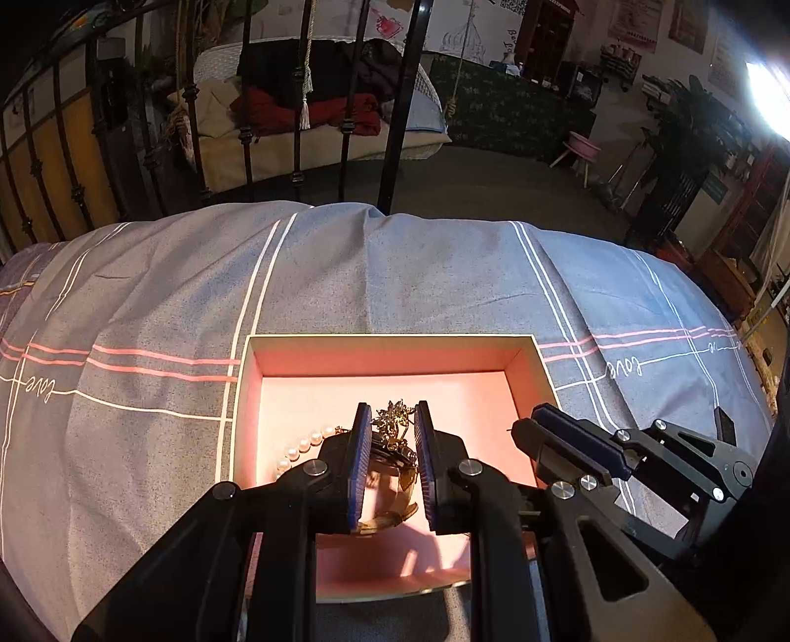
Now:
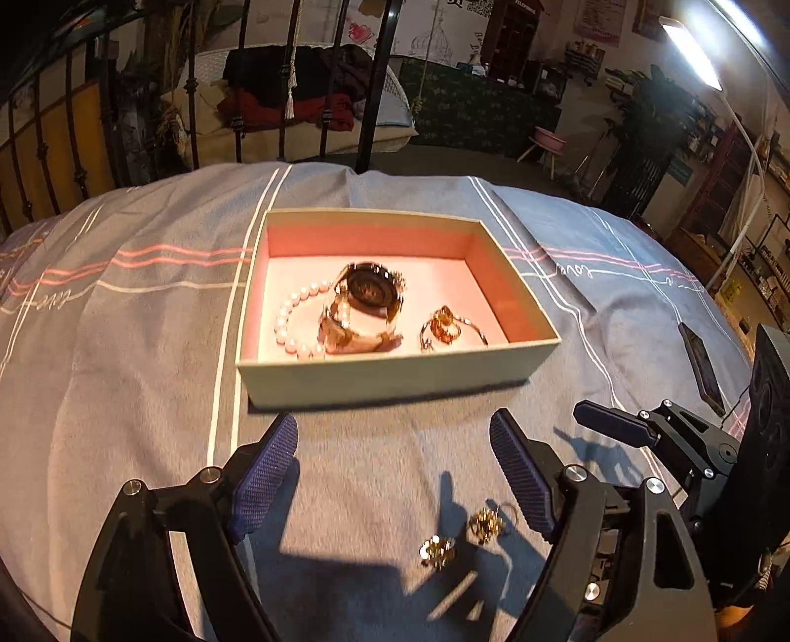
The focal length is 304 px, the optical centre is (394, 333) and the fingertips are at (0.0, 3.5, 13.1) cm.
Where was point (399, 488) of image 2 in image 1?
out of view
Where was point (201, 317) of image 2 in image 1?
[188, 464]
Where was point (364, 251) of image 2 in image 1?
[378, 372]
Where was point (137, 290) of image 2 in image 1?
[118, 405]
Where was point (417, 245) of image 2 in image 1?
[447, 363]
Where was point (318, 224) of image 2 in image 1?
[318, 348]
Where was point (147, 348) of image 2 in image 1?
[137, 495]
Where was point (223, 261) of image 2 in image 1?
[208, 378]
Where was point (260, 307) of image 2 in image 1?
[254, 455]
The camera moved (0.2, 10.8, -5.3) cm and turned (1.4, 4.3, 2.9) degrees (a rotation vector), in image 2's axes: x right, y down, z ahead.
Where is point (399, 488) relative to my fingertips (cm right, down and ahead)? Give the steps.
In image 1: out of view, so can't triangulate
Estimated depth ≈ 14.8 cm
Right of the camera ≈ 0.2 cm
Down from the camera ≈ 8.3 cm
Offset = (right, down, depth) - fingertips = (0.2, 8.3, 14.8) - (0.0, 3.5, 13.1) = (0.2, 4.8, 1.7) cm
Between the fingers? no
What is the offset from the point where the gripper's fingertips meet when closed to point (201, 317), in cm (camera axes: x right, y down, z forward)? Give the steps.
In image 1: (188, 464)
Lens distortion: too large to triangulate
Estimated depth ≈ 19.2 cm
Right of the camera ≈ -14.3 cm
Down from the camera ≈ -1.1 cm
Offset = (right, down, depth) - fingertips = (-14.3, -1.1, 19.2) - (0.0, 3.5, 13.1) = (-14.3, -4.6, 6.1) cm
Between the fingers? no
